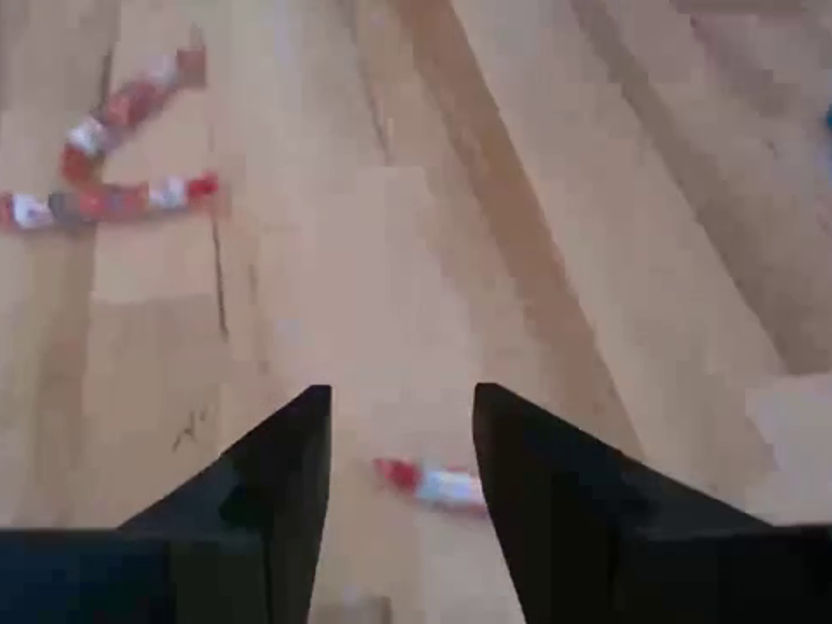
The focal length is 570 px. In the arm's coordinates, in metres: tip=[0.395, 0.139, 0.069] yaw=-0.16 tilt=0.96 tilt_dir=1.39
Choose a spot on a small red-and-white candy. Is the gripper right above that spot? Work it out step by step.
Small red-and-white candy: at (430, 486)
Spot straight below the gripper: (382, 510)
Offset right in the picture ≈ 0.014 m
Offset up in the picture ≈ 0.005 m
Picture right, in the arm's axes = (cos(yaw), sin(yaw)) = (cos(-0.16), sin(-0.16)) = (0.987, -0.159)
Picture up, in the arm's axes = (-sin(yaw), cos(yaw)) = (0.159, 0.987)
Move = offset right · picture right + offset up · picture up = 0.014 · (0.987, -0.159) + 0.005 · (0.159, 0.987) = (0.015, 0.003) m
Goal = tip + move = (0.395, 0.139) + (0.015, 0.003) = (0.410, 0.142) m
Distance to move = √(0.015² + 0.003²) = 0.015 m
Lined up (within 0.02 m)? 0.015 < 0.02, so yes
